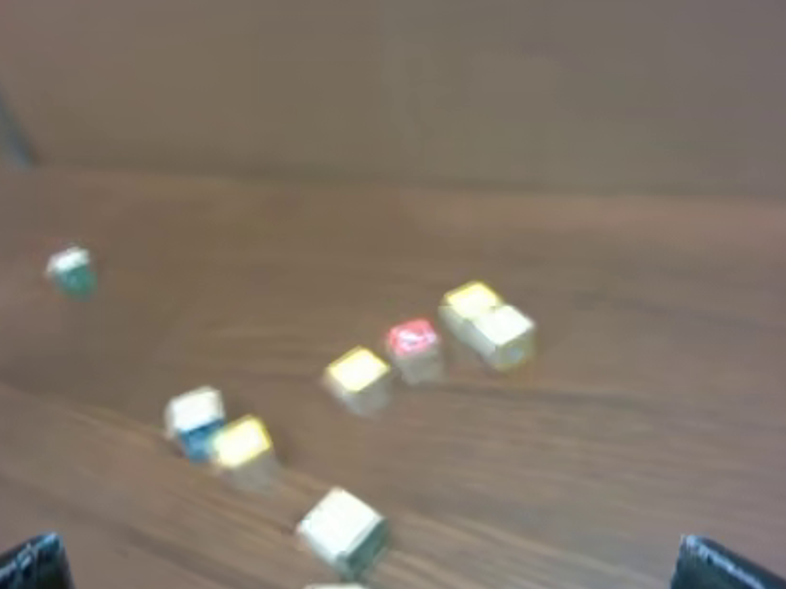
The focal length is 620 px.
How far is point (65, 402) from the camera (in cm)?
50.3
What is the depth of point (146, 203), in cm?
76.1
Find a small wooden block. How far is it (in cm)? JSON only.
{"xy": [243, 452], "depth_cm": 38.4}
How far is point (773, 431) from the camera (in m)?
0.359
